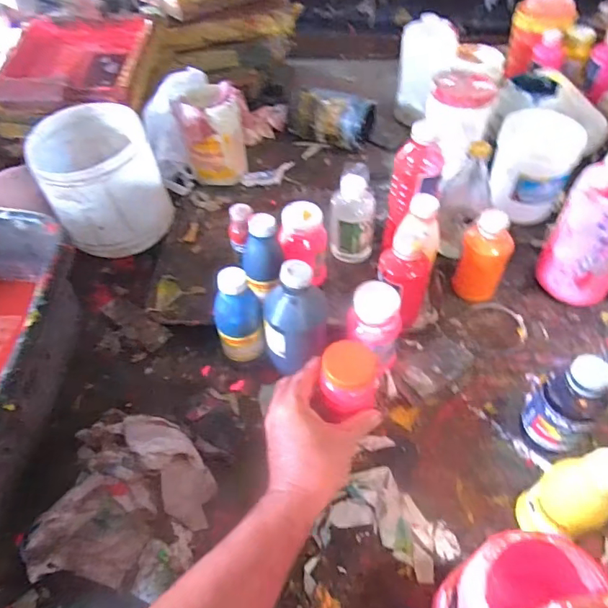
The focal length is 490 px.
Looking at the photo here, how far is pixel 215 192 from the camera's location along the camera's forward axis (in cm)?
85.1

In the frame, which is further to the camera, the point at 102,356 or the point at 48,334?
the point at 102,356

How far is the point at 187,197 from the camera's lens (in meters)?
0.84

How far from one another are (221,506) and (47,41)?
34.10 inches

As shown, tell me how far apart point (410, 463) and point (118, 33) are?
34.91 inches

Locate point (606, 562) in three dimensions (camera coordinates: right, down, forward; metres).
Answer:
(0.291, 0.249, 0.471)

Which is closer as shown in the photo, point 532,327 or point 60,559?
point 60,559

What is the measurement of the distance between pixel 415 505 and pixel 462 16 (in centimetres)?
170.8

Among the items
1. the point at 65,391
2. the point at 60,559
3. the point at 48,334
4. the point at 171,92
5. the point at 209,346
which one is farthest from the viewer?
the point at 171,92

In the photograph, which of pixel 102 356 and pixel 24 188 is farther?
pixel 24 188

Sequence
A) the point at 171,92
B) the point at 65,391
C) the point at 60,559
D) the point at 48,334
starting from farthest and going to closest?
the point at 171,92, the point at 65,391, the point at 48,334, the point at 60,559

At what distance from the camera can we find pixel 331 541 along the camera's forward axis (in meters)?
0.49

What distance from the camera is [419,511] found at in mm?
502

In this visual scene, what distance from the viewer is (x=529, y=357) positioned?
0.63 m

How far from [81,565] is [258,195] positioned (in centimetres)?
58.5

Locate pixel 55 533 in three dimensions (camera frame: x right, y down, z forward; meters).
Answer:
(-0.231, 0.214, 0.456)

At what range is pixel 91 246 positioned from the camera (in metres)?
0.70

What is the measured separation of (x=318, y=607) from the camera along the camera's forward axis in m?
0.45

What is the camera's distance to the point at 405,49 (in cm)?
93.2

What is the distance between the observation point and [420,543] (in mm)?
479

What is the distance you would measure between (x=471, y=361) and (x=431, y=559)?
0.795ft

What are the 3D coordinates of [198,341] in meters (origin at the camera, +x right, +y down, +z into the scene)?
(-0.142, 0.050, 0.657)

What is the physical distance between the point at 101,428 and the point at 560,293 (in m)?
0.62
